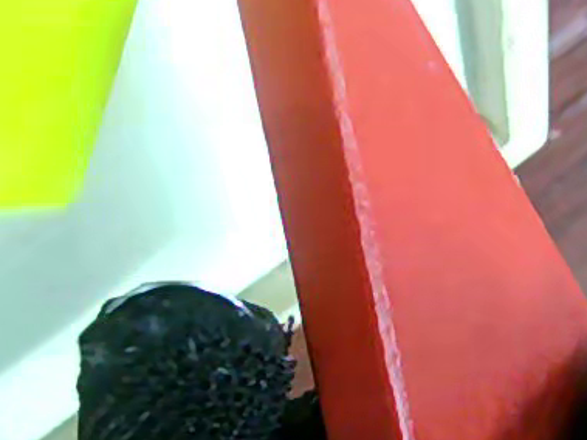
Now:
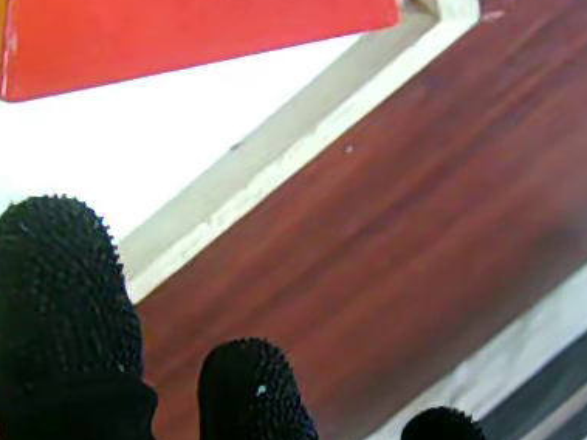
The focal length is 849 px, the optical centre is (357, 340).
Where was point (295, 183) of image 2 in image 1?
hidden
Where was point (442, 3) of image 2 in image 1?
[512, 123]
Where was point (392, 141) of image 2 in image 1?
hidden
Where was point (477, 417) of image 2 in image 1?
out of view
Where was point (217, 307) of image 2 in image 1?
hidden
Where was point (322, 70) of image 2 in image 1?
hidden
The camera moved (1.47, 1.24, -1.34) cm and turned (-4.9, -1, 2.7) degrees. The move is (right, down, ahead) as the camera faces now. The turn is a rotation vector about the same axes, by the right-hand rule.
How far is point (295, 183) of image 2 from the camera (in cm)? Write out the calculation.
Match in image 1: hidden, so can't triangulate
Estimated depth ≈ 23.0 cm
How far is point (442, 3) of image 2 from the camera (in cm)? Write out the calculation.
Match in image 1: (512, 123)
Lens distortion: small
Without the rotation = (512, 123) rotated by (4.9, 1, -2.7) degrees = (519, 35)
Parallax in x = 519 - 442 = 77 px
Pixels from centre = 519 - 357 = 162 px
Depth = (focal length · move right - pixels from centre · move ahead) / parallax = (849 · 1.47 - 162 · (-1.34)) / 77 = (1248.03 - (-217.08)) / 77 = 1465.11 / 77 = 19.0 cm
